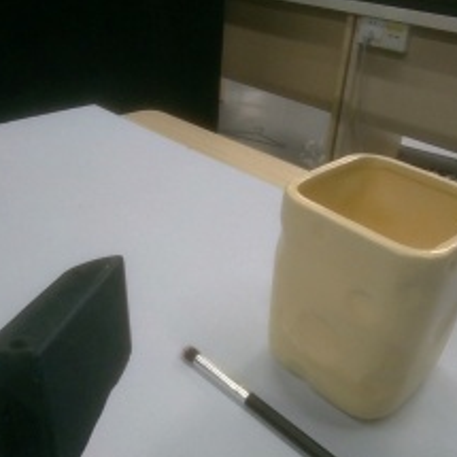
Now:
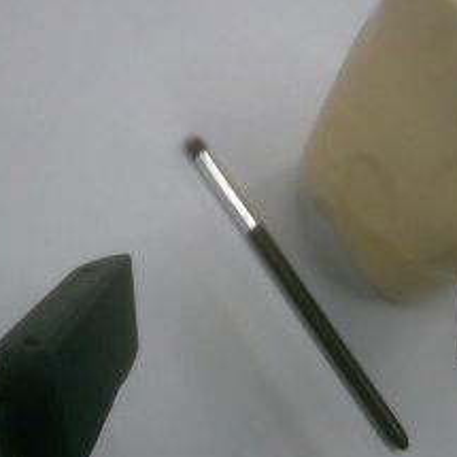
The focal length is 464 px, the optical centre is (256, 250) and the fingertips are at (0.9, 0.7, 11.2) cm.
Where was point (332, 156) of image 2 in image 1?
[286, 327]
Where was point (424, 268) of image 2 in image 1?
[376, 377]
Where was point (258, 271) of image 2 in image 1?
[259, 428]
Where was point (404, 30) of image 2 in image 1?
[297, 233]
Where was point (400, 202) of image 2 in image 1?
[338, 333]
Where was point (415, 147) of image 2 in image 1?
[330, 292]
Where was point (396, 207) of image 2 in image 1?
[337, 337]
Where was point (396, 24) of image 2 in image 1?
[292, 232]
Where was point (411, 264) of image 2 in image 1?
[366, 382]
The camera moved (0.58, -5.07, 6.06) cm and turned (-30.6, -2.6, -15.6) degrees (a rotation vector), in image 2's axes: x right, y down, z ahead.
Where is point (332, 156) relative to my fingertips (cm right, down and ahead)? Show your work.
Match in image 1: (286, 327)
Lens distortion: small
With the camera's turn undone = (286, 327) rotated by (30.6, 2.6, 15.6) degrees = (322, 82)
Disparity in y = 82 - 156 = -74 px
Pixels from centre = 82 - 250 = -168 px
Depth = (focal length * move down - pixels from centre * move ahead) / disparity = (464 * (-5.07) - (-168) * 6.06) / (-74) = (-2352.48 - (-1018.08)) / (-74) = -1334.4 / (-74) = 18.0 cm
Right of the camera = (x - centre x) * depth / focal length = (332 - 256) * 18.0 / 464 = 2.9 cm
Down from the camera = (y - centre y) * depth / focal length = (156 - 250) * 18.0 / 464 = -3.6 cm
Offset = (right, down, depth) - fingertips = (2.9, -3.6, 18.0) - (0.9, 0.7, 11.2) = (2.0, -4.3, 6.8) cm
Would closing now pinch that exact spot? no
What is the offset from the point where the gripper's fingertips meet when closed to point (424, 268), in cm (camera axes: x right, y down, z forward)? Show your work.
Match in image 1: (376, 377)
Lens distortion: small
With the camera's turn undone = (376, 377) rotated by (30.6, 2.6, 15.6) degrees = (392, 157)
Disparity in y = 157 - 268 = -111 px
Pixels from centre = 157 - 250 = -93 px
Depth = (focal length * move down - pixels from centre * move ahead) / disparity = (464 * (-5.07) - (-93) * 6.06) / (-111) = (-2352.48 - (-563.58)) / (-111) = -1788.9 / (-111) = 16.1 cm
Right of the camera = (x - centre x) * depth / focal length = (424 - 256) * 16.1 / 464 = 5.8 cm
Down from the camera = (y - centre y) * depth / focal length = (268 - 250) * 16.1 / 464 = 0.6 cm
Offset = (right, down, depth) - fingertips = (5.8, 0.6, 16.1) - (0.9, 0.7, 11.2) = (4.9, -0.1, 4.9) cm
Would closing now pinch that exact spot? no
